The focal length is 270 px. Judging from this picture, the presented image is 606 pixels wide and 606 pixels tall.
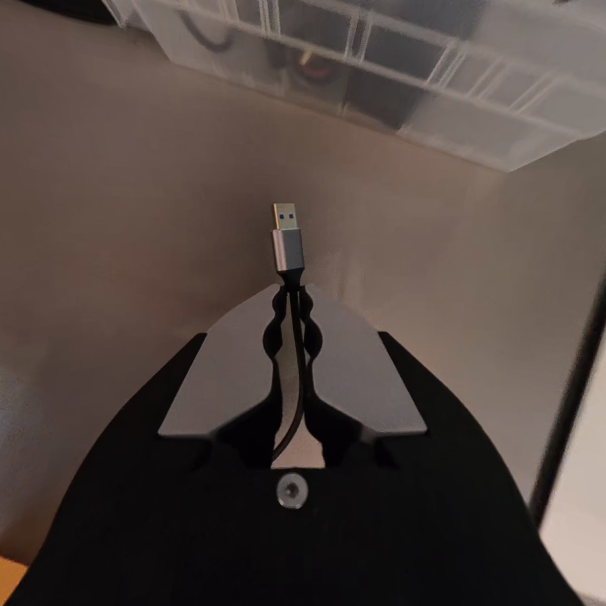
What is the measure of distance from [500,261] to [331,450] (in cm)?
18.5

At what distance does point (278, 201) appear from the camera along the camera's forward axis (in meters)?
0.198

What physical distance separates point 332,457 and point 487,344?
0.458 feet

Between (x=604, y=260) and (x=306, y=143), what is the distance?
237 millimetres

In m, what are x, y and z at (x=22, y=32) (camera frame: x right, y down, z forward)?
(-0.208, -0.200, 0.193)

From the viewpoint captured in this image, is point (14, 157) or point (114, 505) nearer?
point (114, 505)

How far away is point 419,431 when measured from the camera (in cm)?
6.5

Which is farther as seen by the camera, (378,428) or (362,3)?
(362,3)

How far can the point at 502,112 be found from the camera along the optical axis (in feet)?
0.497

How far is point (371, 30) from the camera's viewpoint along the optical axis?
127 millimetres

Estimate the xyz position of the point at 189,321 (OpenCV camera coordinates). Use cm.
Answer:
(-8.4, 1.4, 19.4)

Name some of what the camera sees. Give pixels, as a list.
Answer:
- USB cable (301, 364)

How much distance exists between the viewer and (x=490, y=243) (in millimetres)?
203

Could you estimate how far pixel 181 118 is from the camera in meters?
0.196

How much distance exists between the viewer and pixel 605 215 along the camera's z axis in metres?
0.205

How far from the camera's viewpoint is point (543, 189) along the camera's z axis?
204 millimetres

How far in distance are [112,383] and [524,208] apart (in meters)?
0.328
